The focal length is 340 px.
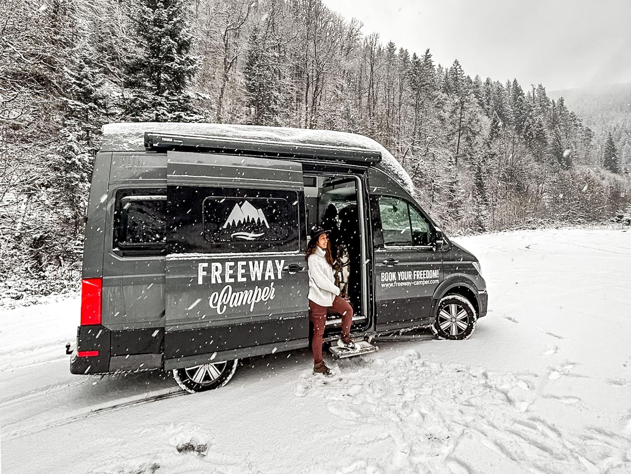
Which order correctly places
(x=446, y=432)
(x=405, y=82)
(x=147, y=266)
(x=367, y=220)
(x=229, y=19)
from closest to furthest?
1. (x=446, y=432)
2. (x=147, y=266)
3. (x=367, y=220)
4. (x=229, y=19)
5. (x=405, y=82)

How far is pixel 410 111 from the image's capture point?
39.0 m

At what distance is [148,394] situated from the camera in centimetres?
364

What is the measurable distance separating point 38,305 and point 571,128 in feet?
303

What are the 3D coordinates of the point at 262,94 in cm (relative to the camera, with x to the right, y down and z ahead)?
(-396, -1056, 2558)

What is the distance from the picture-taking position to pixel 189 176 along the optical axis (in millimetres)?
3438

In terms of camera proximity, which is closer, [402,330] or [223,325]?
[223,325]

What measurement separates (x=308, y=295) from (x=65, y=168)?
10760 millimetres

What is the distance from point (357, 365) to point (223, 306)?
1860mm

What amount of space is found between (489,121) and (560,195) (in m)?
20.5

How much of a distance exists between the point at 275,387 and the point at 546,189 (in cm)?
5246

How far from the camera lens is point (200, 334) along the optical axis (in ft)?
11.4

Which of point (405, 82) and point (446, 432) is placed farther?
point (405, 82)

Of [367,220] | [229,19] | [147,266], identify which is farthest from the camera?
[229,19]

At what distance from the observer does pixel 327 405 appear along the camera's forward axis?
3342mm

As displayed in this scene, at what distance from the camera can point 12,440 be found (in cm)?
292

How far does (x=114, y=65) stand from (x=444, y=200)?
2507 centimetres

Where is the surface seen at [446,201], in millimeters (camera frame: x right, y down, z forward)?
(11298, -3025, 29672)

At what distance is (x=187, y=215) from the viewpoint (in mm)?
3410

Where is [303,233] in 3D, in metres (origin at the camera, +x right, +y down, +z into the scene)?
(-0.15, -0.04, 4.04)

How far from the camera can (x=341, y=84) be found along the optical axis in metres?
32.2

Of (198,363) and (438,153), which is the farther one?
(438,153)

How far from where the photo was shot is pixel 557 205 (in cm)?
4044
